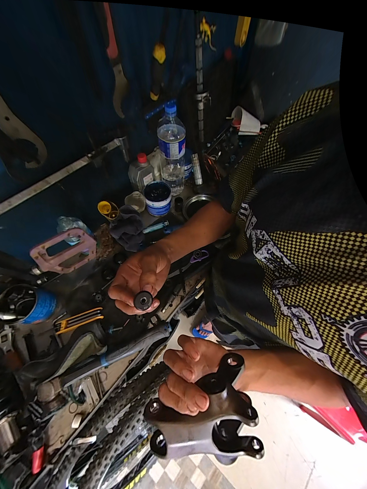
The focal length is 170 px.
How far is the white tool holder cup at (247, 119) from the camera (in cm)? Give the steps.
Opposite edges: (231, 112), (260, 133)
Physical size ≈ 16.0 cm
Apparent size = √((260 - 231)² + (133 - 112)²) = 36 px
Depth = focal length · physical size / apparent size = 170 · 16.0 / 36 = 75.6 cm
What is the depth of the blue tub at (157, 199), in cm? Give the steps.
Opposite edges: (157, 181), (157, 217)
Physical size ≈ 14.0 cm
Apparent size = 217 - 181 = 36 px
Depth = focal length · physical size / apparent size = 170 · 14.0 / 36 = 66.1 cm
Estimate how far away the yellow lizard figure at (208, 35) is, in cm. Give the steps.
Opposite edges: (203, 16), (215, 51)
Physical size ≈ 11.4 cm
Apparent size = √((215 - 203)² + (51 - 16)²) = 37 px
Depth = focal length · physical size / apparent size = 170 · 11.4 / 37 = 52.4 cm
